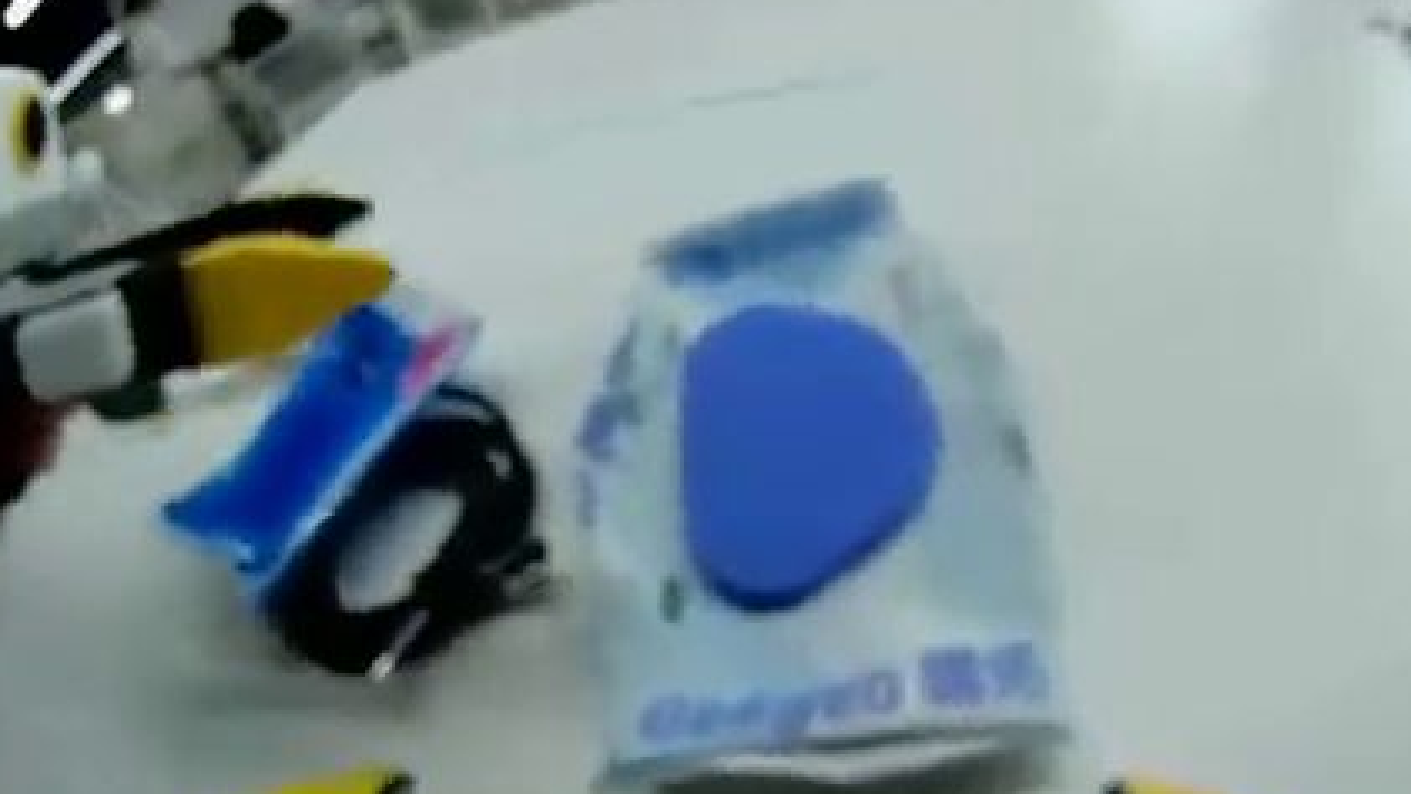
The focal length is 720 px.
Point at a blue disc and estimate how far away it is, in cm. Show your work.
Position in the image: (812, 427)
Edge pixels: (682, 457), (940, 457)
Size in pixels = 940 − 682 = 258 px
True size ≈ 7.4 cm
Depth = focal length × true size / size in pixels = 720 × 7.4 / 258 = 20.7 cm
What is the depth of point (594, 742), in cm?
17.0
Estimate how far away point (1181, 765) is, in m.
0.131
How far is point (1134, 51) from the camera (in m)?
0.388
